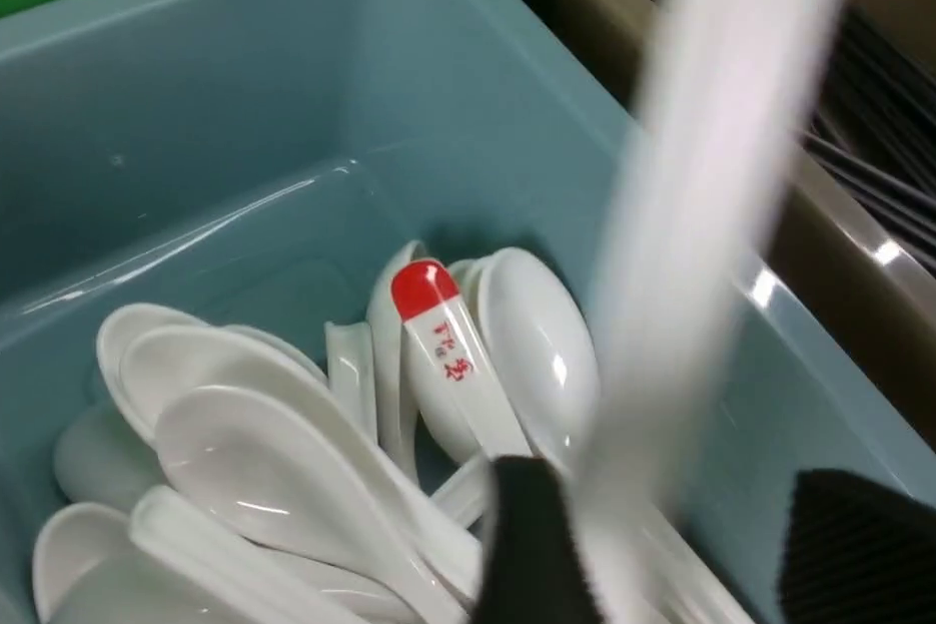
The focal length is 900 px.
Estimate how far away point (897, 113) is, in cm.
38.6
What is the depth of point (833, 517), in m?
0.104
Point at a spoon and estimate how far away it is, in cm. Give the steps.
Location: (251, 461)
Edge pixels: (290, 551), (350, 464)
Apparent size = √((350 − 290)² + (551 − 464)²) = 106 px
Actual size ≈ 2.7 cm
Distance from the camera = focal length × actual size ÷ apparent size = 900 × 2.7 ÷ 106 = 22.9 cm
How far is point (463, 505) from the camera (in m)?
0.244
